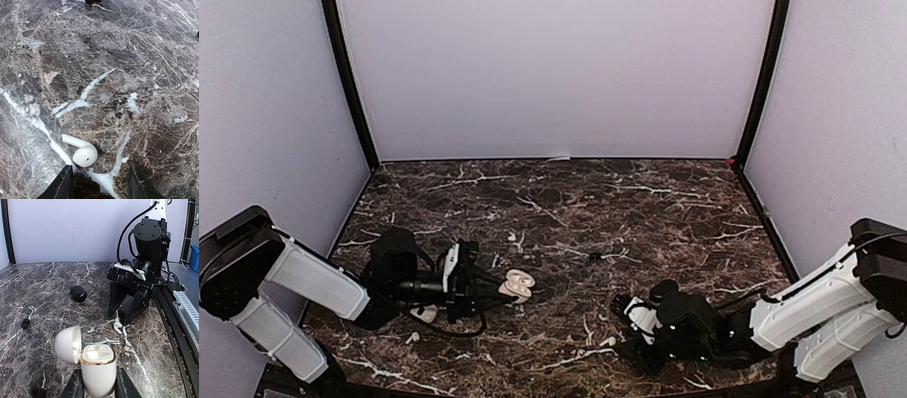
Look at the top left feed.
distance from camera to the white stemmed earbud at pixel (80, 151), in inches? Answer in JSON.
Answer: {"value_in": 3.6}
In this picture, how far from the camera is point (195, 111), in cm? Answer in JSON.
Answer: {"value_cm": 11.6}
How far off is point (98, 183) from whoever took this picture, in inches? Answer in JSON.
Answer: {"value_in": 3.7}
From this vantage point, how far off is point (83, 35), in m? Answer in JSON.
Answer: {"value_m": 0.150}
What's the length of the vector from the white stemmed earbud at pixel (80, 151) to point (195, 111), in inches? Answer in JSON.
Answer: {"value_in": 4.3}
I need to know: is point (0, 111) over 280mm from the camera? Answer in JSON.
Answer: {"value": false}
